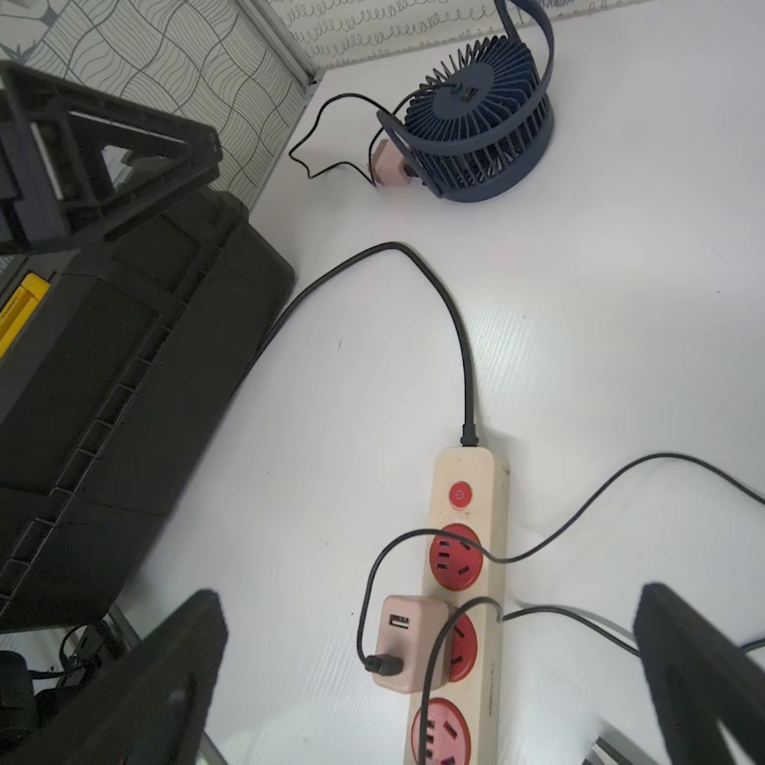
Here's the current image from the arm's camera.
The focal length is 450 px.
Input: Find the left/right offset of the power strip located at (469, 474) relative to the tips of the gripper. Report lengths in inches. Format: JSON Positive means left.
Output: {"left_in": -1.1}
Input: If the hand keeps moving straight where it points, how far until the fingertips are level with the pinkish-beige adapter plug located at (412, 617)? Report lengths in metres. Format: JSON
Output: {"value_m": 0.095}
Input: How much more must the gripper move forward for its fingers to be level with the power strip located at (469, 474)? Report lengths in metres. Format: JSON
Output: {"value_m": 0.180}
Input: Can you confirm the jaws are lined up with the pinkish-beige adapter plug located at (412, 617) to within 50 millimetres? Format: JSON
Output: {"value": false}
